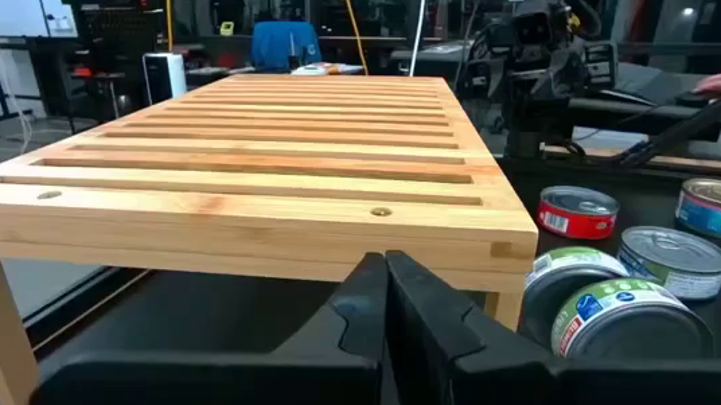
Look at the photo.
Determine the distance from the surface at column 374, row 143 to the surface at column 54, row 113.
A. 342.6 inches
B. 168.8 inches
B. 168.8 inches
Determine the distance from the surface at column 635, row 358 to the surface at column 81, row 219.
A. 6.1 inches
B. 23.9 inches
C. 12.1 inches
C. 12.1 inches
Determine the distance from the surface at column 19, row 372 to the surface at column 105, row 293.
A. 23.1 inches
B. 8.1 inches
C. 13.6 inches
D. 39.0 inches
B. 8.1 inches
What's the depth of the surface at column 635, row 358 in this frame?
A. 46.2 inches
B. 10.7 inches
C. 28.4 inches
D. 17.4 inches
B. 10.7 inches
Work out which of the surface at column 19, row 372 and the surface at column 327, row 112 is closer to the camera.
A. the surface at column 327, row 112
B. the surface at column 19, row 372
B. the surface at column 19, row 372
